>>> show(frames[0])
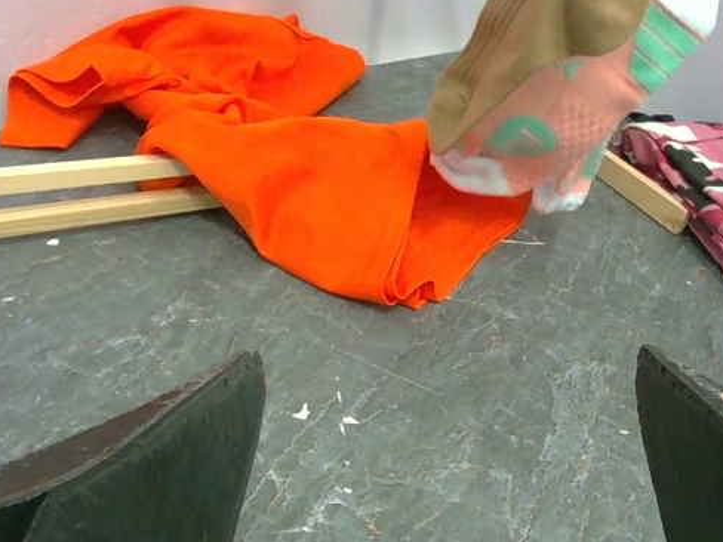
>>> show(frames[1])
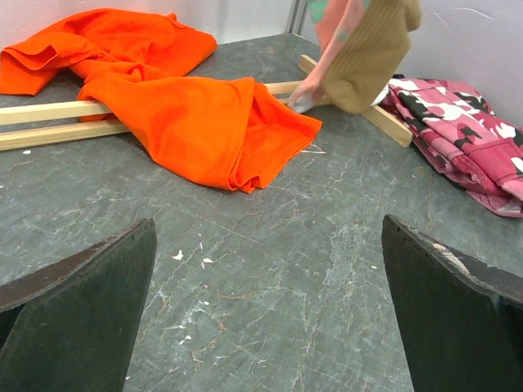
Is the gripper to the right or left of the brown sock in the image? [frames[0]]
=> left
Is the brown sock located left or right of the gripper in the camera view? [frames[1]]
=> right
